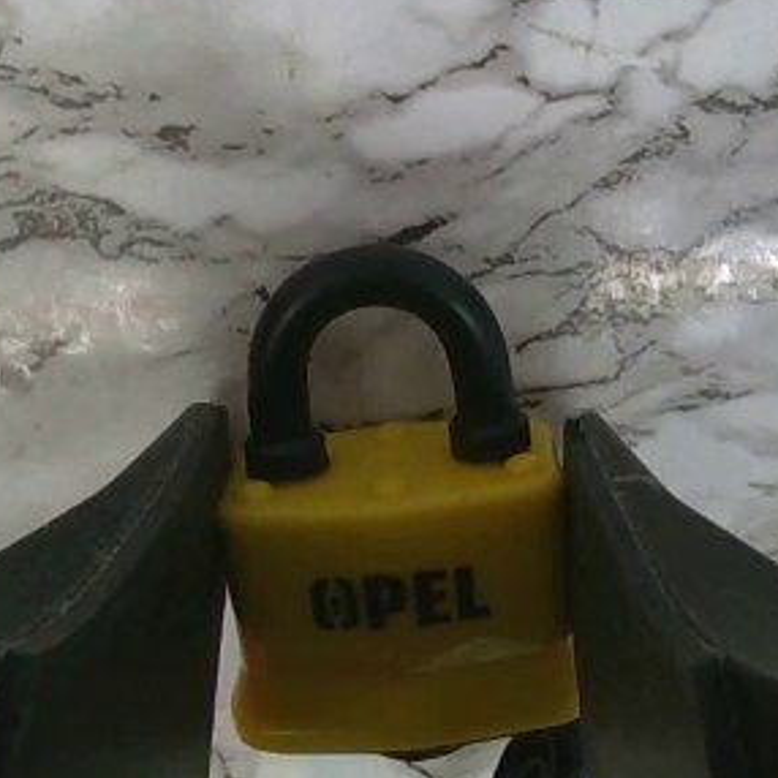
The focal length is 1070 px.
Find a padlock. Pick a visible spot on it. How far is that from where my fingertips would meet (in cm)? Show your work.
Where the fingertips would meet: at (405, 436), depth ≈ 14.9 cm
Padlock: at (393, 548), depth ≈ 12.8 cm
Forward = object depth − fingertip depth = 12.8 − 14.9 = -2.1 cm
Right of the fingertips ≈ -0.1 cm
Down from the fingertips ≈ 1.1 cm
Distance = √(forward² + right² + down²) = √((-2.1)² + (-0.1)² + 1.1²) = 2.4 cm
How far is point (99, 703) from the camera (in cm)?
8.1
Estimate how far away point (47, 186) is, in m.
0.139
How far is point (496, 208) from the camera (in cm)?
14.3
